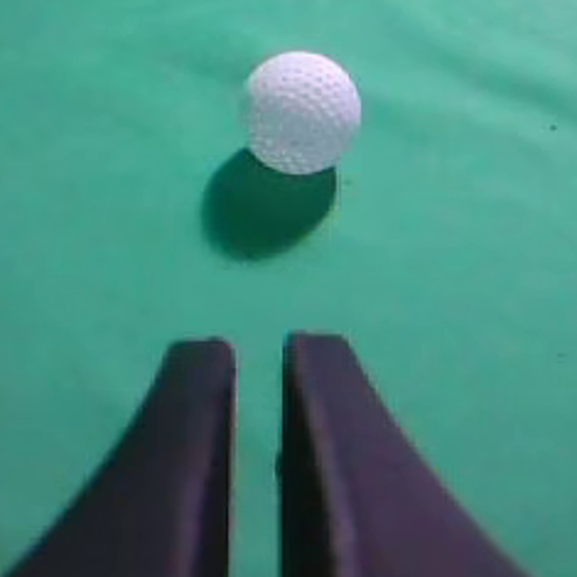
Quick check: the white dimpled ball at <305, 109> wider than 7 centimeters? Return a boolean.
false
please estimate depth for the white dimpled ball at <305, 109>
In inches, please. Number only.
14.5
